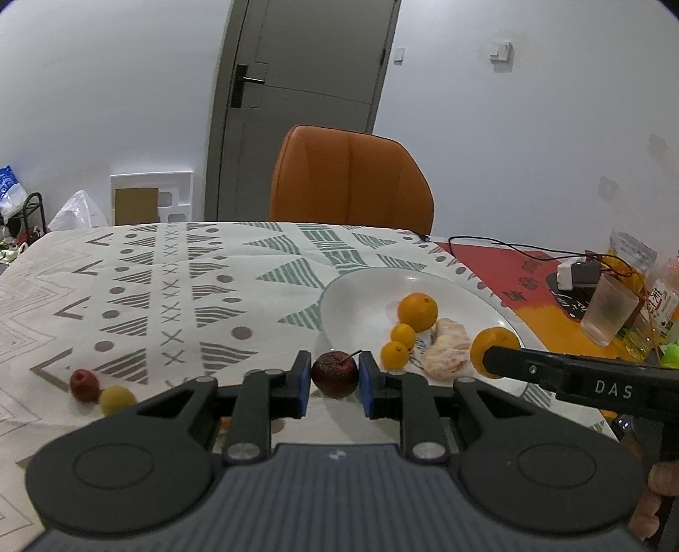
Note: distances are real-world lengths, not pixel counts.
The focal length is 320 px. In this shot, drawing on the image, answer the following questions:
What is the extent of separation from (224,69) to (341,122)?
0.70 m

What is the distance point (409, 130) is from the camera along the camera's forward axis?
1.36 metres

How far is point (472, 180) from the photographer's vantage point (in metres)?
1.06

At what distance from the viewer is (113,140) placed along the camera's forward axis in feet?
3.80

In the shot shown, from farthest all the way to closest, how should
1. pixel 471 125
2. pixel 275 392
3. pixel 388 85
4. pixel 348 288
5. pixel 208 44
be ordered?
pixel 388 85, pixel 208 44, pixel 471 125, pixel 348 288, pixel 275 392

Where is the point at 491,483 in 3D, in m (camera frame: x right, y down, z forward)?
(0.029, 0.037, 0.045)

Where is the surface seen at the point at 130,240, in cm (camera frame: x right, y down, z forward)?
(-28.5, -5.9, 36.6)

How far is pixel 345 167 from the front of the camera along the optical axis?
30.47 inches

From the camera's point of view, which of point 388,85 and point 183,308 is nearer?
point 183,308

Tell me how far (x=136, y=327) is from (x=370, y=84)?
68.77 inches

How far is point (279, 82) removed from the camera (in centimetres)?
134.0

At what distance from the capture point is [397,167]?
0.82 m

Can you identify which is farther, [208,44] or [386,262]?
[208,44]

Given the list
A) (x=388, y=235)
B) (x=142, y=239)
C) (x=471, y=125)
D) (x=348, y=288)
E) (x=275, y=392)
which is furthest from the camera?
(x=471, y=125)

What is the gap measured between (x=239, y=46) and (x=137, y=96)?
21.76 inches

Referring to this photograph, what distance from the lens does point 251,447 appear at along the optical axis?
0.06m

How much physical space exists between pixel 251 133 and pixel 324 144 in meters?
0.93

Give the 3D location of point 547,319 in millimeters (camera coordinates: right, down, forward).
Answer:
(335, 56, 421)

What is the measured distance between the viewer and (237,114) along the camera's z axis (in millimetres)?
1360

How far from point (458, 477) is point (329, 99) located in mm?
1757

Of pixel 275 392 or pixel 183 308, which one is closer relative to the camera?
pixel 275 392

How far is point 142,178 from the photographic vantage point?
51.34 inches

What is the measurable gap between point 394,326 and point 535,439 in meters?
0.23
